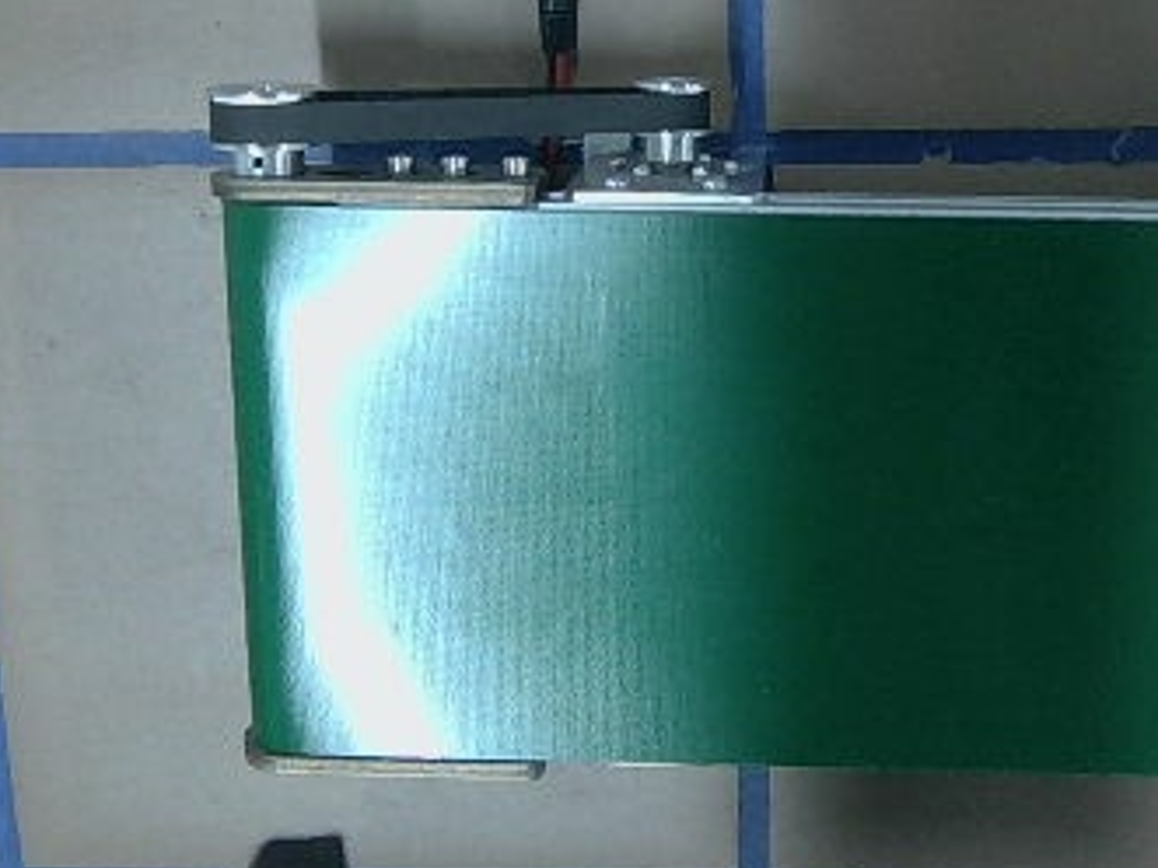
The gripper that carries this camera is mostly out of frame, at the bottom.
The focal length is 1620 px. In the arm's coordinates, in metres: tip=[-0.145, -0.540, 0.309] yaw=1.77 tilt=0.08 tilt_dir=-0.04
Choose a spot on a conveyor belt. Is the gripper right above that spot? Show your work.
Conveyor belt: pixel (977, 554)
Spot straight below the gripper: (780, 324)
Offset right in the image ≈ 0.049 m
Offset up in the image ≈ -0.061 m
Image right, in the arm's axes = (cos(yaw), sin(yaw)) = (cos(1.77), sin(1.77)) = (-0.198, 0.980)
Image up, in the arm's axes = (-sin(yaw), cos(yaw)) = (-0.980, -0.198)
Move = offset right × image right + offset up × image up = 0.049 × (-0.198, 0.980) + (-0.061) × (-0.980, -0.198) = (0.050, 0.060) m
Goal = tip + move = (-0.145, -0.540) + (0.050, 0.060) = (-0.095, -0.480) m
Distance to move = √(0.050² + 0.060²) = 0.078 m
Lined up (within 0.02 m)? 0.078 ≥ 0.02, so no
